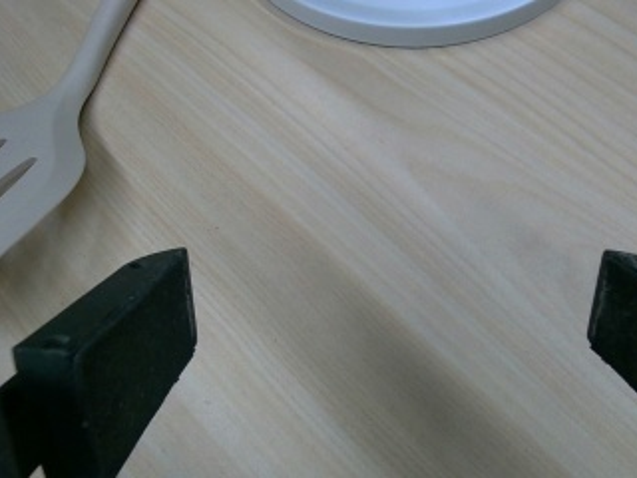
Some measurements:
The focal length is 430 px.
How far does pixel (215, 271) sit from pixel (26, 267) in inches? No need to be exact.
3 in
distance camera pixel (496, 96)
Measure in inches. No need to be exact.
8 in
Estimate depth: pixel (26, 267). Measure in inches. No need to be exact.
8 in
Given pixel (156, 210) and pixel (277, 443), return the one farther from the camera.
pixel (156, 210)
How do pixel (68, 249) and pixel (618, 257) compare, which is closer to the camera?
pixel (618, 257)
How far does pixel (215, 271) lie from the point of view of this shot in inches? No need to be exact.
7 in
